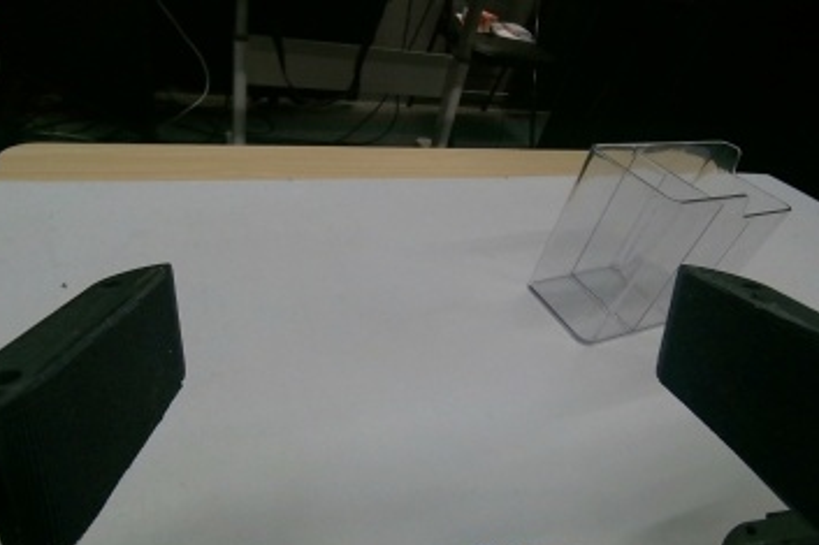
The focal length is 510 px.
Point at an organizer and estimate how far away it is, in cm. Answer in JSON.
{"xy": [662, 212], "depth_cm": 24.6}
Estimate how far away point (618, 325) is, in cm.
30.2
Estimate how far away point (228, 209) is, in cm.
34.1
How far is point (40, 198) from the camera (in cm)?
30.9
